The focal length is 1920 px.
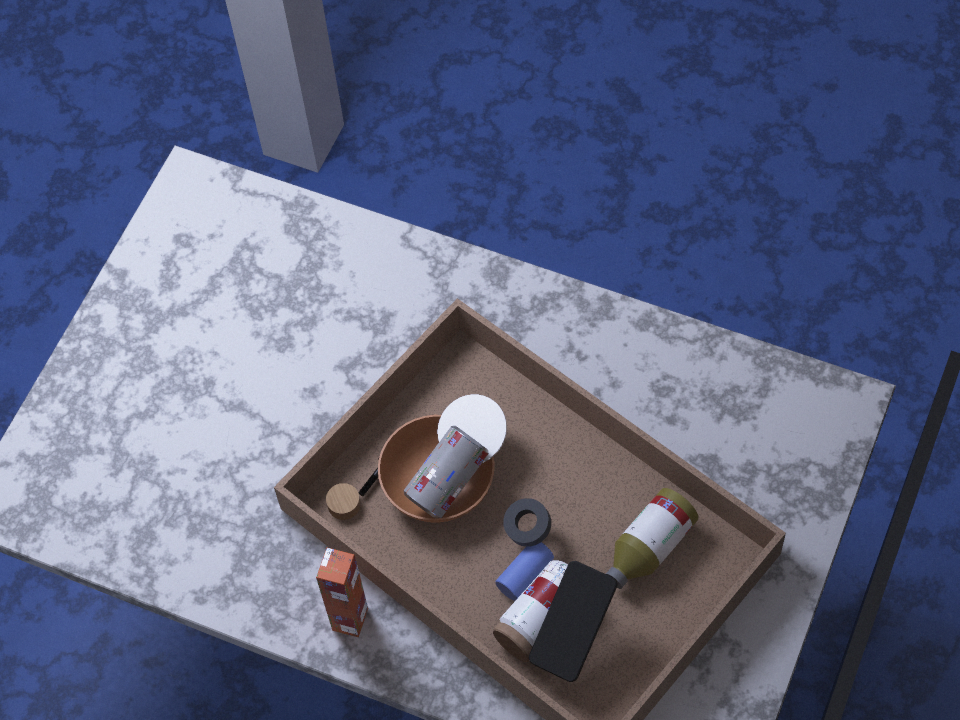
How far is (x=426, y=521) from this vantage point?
8.917ft

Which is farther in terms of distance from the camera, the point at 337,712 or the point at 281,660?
the point at 337,712

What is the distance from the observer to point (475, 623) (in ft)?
8.82

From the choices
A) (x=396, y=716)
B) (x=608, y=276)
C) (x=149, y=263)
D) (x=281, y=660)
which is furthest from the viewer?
(x=608, y=276)

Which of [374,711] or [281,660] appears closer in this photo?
[281,660]

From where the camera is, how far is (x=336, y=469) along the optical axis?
9.233 ft

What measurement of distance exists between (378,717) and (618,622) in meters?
0.91

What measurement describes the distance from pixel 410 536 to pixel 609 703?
37.5cm

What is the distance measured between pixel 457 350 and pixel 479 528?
0.968 ft

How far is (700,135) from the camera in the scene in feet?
13.24

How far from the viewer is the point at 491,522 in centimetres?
276.3

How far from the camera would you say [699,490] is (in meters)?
2.73

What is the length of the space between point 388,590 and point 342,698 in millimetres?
836

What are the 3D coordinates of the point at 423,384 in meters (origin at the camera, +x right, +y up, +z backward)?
(-0.085, -0.037, -2.876)

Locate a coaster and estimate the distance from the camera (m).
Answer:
(476, 421), 2.764 m

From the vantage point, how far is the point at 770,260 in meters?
3.88

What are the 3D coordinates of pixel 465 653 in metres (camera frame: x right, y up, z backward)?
(-0.020, -0.406, -2.659)

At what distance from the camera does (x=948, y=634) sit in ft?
11.44
